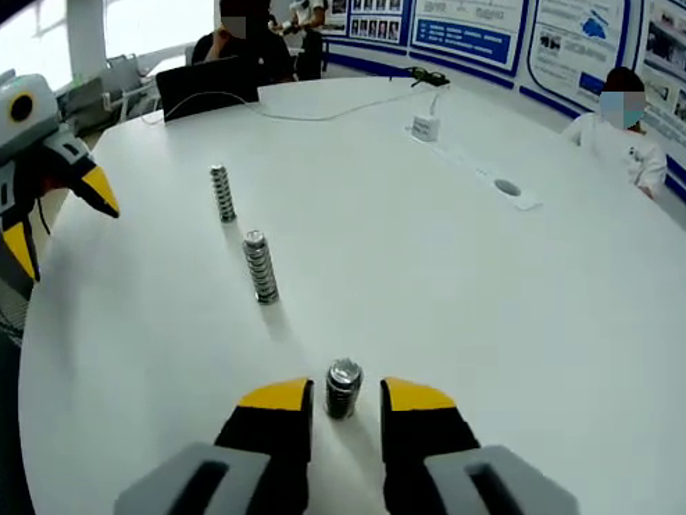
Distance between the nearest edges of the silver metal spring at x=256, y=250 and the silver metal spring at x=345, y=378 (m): 0.08
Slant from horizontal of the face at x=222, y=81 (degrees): 78
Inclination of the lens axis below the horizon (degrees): 45
